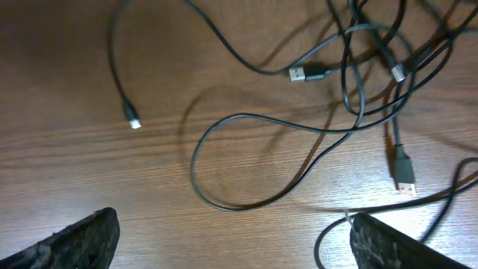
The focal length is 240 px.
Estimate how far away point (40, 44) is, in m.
0.239
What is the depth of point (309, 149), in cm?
23.0
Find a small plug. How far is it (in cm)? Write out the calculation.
Position in the image: (404, 175)
Endpoints: (397, 144), (407, 194)
Size in the image = sqrt((407 - 397)^2 + (194 - 144)^2) = 51 px
Actual size: about 4.8 cm
Depth = focal length * actual size / size in the image = 240 * 4.8 / 51 = 22.6 cm
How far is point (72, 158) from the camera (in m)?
0.255
